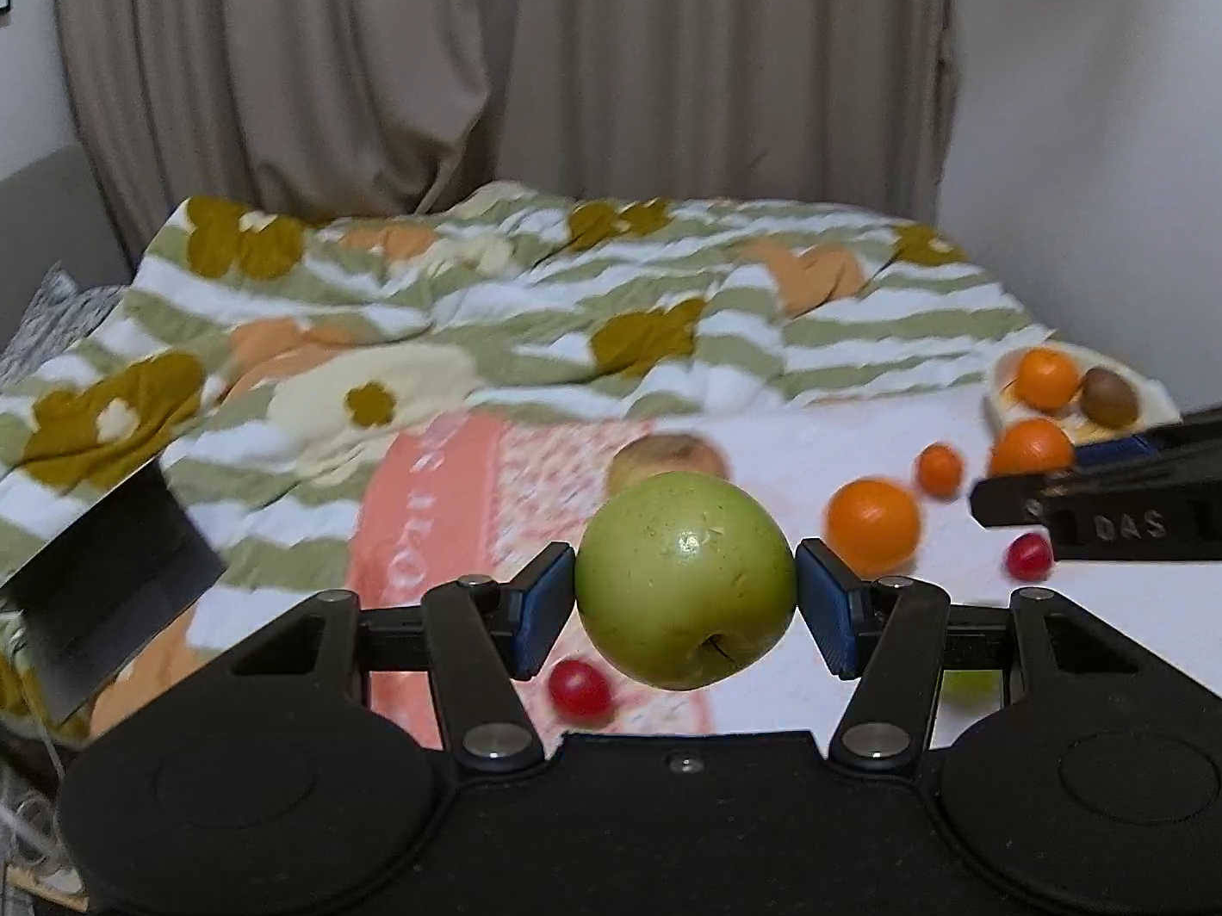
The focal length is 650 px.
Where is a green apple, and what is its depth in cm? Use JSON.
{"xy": [681, 569], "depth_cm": 12.8}
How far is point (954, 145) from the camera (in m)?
1.399
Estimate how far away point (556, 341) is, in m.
0.895
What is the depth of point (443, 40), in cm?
110.6
